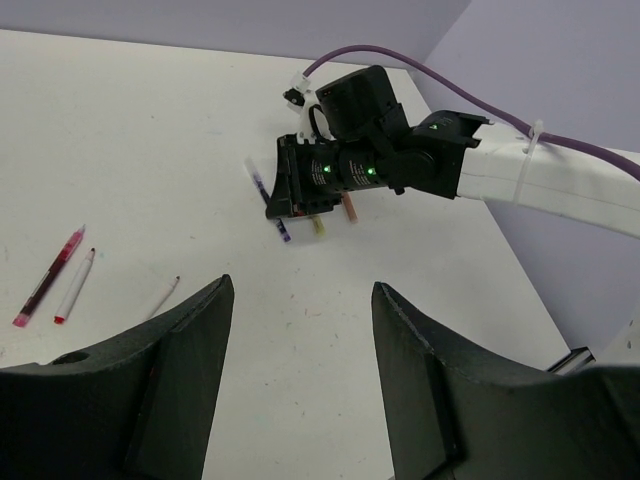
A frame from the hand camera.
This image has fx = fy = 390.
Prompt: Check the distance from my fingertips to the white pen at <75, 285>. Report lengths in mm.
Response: 359 millimeters.

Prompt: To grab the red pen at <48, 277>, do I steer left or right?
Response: Left.

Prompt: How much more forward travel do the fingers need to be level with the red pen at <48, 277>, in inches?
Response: 5.6 inches.

